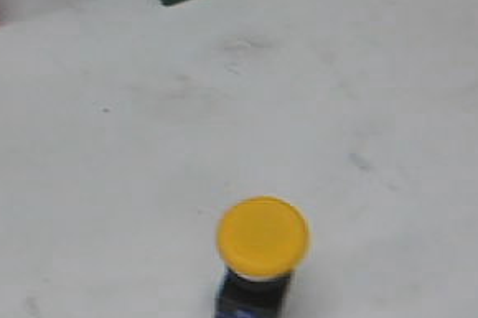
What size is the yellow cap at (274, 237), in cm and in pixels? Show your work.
Physical size ≈ 3.6 cm
Opposite edges: (218, 237), (307, 237)
Size in pixels = 307 − 218 = 89 px
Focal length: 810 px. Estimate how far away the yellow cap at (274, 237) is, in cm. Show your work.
Depth = focal length × physical size ÷ size in pixels = 810 × 3.6 ÷ 89 = 32.8 cm
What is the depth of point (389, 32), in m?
0.485
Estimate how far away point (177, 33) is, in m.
0.485
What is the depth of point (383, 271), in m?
0.404
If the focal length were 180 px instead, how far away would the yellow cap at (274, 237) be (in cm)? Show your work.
Depth = focal length × physical size ÷ size in pixels = 180 × 3.6 ÷ 89 = 7.3 cm
